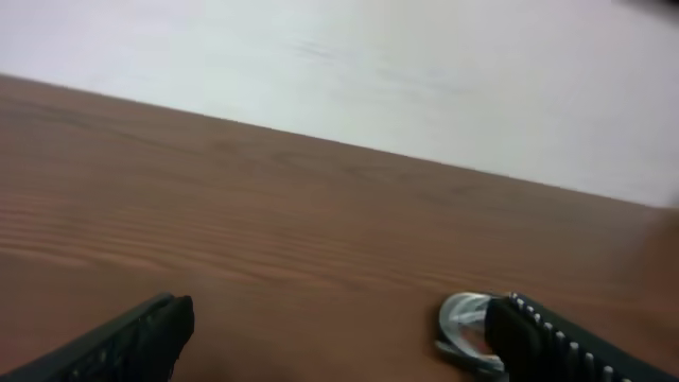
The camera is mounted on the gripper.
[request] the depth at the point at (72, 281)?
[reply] ~26.0 cm
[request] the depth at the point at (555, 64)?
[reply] ~63.2 cm
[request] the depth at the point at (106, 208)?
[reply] ~33.3 cm
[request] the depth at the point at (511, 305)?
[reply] ~9.2 cm
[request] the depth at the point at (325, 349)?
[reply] ~27.6 cm
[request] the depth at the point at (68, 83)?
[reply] ~51.8 cm
